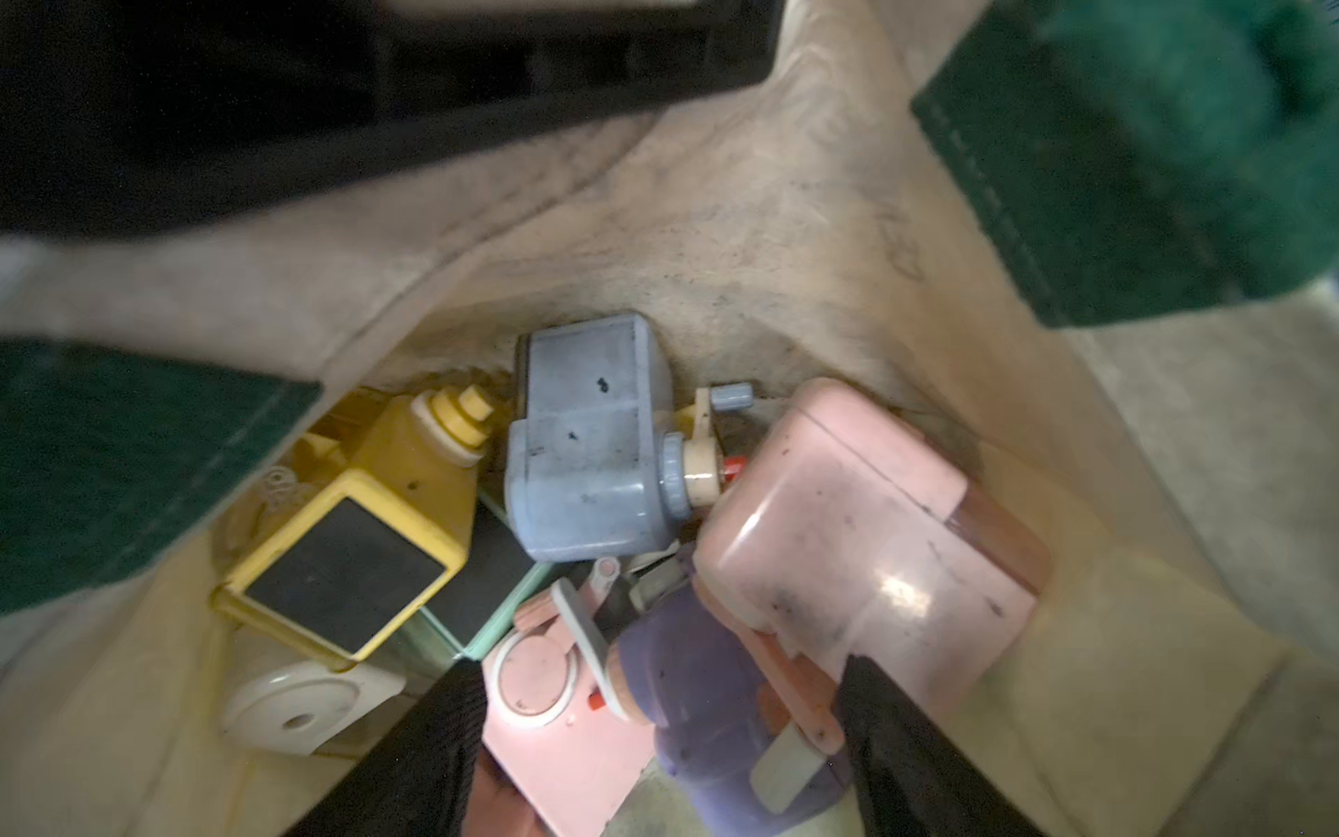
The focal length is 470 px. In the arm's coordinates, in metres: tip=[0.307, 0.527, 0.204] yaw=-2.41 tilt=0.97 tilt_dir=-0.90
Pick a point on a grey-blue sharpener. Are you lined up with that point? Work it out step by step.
Grey-blue sharpener: pixel (587, 448)
Spot straight below the gripper: (645, 687)
Gap right in the image ≈ -0.024 m
Gap up in the image ≈ 0.066 m
Image right, in the arm's axes = (cos(yaw), sin(yaw)) = (cos(-2.41), sin(-2.41)) = (-0.744, -0.668)
Image up, in the arm's axes = (-sin(yaw), cos(yaw)) = (0.668, -0.744)
Move = gap right * image right + gap up * image up = -0.024 * (-0.744, -0.668) + 0.066 * (0.668, -0.744) = (0.062, -0.033) m
Goal = tip + move = (0.307, 0.527) + (0.062, -0.033) = (0.369, 0.494) m
Distance to move = sqrt(0.062^2 + (-0.033)^2) = 0.070 m
Lined up (within 0.02 m)? 0.070 >= 0.02, so no
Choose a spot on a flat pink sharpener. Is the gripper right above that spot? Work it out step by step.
Flat pink sharpener: pixel (551, 696)
Spot straight below the gripper: (645, 687)
Gap right in the image ≈ -0.036 m
Gap up in the image ≈ -0.003 m
Image right, in the arm's axes = (cos(yaw), sin(yaw)) = (cos(-2.41), sin(-2.41)) = (-0.744, -0.668)
Image up, in the arm's axes = (-sin(yaw), cos(yaw)) = (0.668, -0.744)
Move = gap right * image right + gap up * image up = -0.036 * (-0.744, -0.668) + (-0.003) * (0.668, -0.744) = (0.025, 0.026) m
Goal = tip + move = (0.307, 0.527) + (0.025, 0.026) = (0.332, 0.553) m
Distance to move = sqrt(0.025^2 + 0.026^2) = 0.036 m
Lined up (within 0.02 m)? 0.036 >= 0.02, so no
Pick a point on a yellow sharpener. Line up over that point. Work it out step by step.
Yellow sharpener: pixel (376, 537)
Spot straight below the gripper: (645, 687)
Gap right in the image ≈ -0.088 m
Gap up in the image ≈ 0.037 m
Image right, in the arm's axes = (cos(yaw), sin(yaw)) = (cos(-2.41), sin(-2.41)) = (-0.744, -0.668)
Image up, in the arm's axes = (-sin(yaw), cos(yaw)) = (0.668, -0.744)
Move = gap right * image right + gap up * image up = -0.088 * (-0.744, -0.668) + 0.037 * (0.668, -0.744) = (0.090, 0.031) m
Goal = tip + move = (0.307, 0.527) + (0.090, 0.031) = (0.397, 0.558) m
Distance to move = sqrt(0.090^2 + 0.031^2) = 0.095 m
Lined up to begin with (within 0.02 m)? 0.095 >= 0.02, so no
